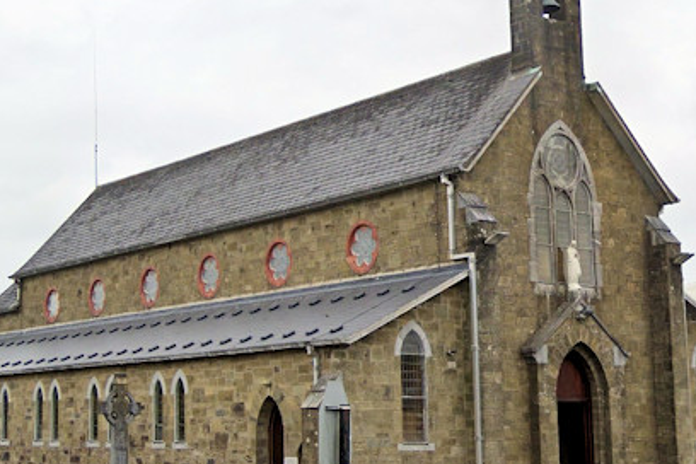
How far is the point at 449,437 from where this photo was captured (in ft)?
90.5

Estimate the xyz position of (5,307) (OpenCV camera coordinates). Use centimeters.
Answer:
(-1435, 319, 4885)

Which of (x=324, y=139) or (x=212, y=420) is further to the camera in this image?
(x=324, y=139)

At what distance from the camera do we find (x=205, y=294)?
3681 centimetres

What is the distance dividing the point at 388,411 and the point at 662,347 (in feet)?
31.1

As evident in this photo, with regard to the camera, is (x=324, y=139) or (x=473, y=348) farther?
(x=324, y=139)

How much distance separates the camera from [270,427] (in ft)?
95.1

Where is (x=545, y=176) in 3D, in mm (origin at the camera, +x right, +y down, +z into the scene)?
(5190, -1463, 30954)

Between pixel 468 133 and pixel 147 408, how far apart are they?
38.7 ft

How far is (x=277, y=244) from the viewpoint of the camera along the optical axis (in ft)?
112

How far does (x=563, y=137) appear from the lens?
31.6 metres

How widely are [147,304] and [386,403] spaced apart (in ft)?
49.9

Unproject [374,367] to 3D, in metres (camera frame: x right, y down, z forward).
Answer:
(0.60, 3.06, 26.57)

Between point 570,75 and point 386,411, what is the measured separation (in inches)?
438

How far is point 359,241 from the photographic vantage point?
31550 mm

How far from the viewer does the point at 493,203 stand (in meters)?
29.5

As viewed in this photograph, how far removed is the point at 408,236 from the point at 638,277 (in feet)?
23.5

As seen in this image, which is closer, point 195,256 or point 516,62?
point 516,62

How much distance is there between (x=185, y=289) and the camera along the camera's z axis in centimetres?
3785

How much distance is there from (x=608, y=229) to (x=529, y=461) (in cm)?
724

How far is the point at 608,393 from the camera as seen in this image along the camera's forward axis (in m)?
30.5
